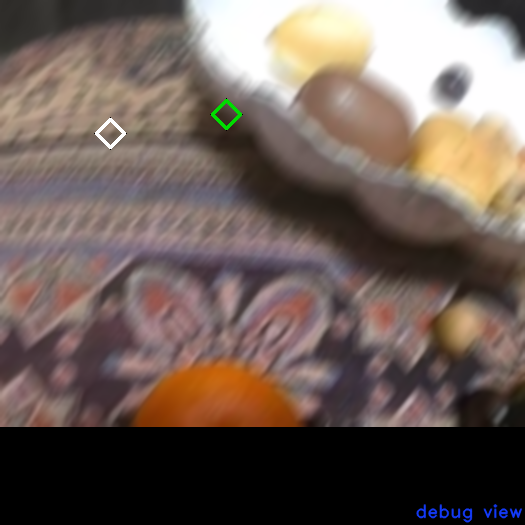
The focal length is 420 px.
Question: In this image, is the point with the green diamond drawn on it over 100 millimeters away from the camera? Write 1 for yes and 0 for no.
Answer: 1

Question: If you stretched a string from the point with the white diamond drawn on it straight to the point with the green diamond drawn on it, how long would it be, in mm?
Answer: 70 millimeters.

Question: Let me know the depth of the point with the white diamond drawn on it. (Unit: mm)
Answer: 235 millimeters.

